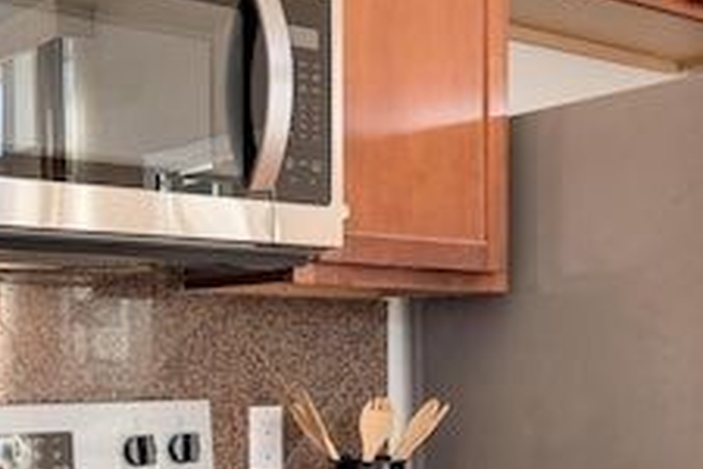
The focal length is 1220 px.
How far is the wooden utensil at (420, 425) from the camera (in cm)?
202.9
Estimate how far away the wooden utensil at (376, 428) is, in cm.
201.8
